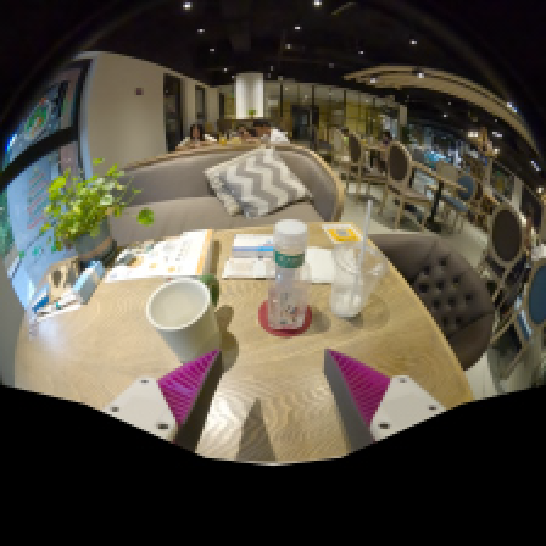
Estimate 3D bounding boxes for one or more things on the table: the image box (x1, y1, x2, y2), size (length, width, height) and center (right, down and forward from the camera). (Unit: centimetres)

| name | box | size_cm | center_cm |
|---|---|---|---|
| white ceramic mug | [146, 278, 222, 363] | [10.8, 8.6, 9.7] | [-10.8, 6.8, 27.4] |

